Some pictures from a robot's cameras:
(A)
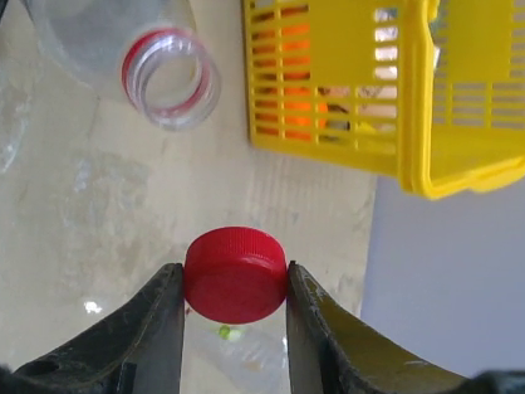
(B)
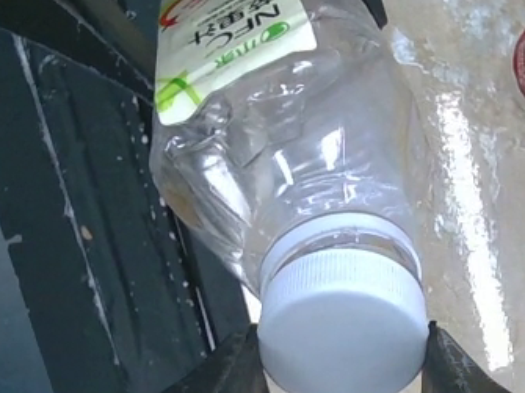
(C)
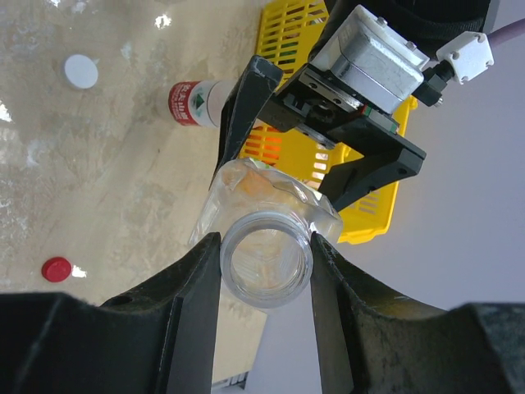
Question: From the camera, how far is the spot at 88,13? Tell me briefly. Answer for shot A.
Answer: Roughly 18.2 centimeters from the viewpoint.

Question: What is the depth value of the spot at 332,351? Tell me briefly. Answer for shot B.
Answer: Looks like 13.3 centimeters.

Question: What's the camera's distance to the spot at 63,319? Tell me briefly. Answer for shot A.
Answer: I'd estimate 44.9 centimeters.

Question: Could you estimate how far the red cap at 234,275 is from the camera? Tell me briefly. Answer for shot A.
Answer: Its depth is about 13.5 centimeters.

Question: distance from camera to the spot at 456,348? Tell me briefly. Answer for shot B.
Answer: It's roughly 12.0 centimeters from the lens.

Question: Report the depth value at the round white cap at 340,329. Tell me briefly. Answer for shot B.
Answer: The camera is 13.0 centimeters from the round white cap at 340,329.

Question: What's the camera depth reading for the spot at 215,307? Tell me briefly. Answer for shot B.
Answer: Somewhere near 42.6 centimeters.

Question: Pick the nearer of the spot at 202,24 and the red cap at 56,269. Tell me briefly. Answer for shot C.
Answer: That's the red cap at 56,269.

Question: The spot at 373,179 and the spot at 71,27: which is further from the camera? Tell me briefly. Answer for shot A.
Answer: The spot at 373,179, it's more distant.

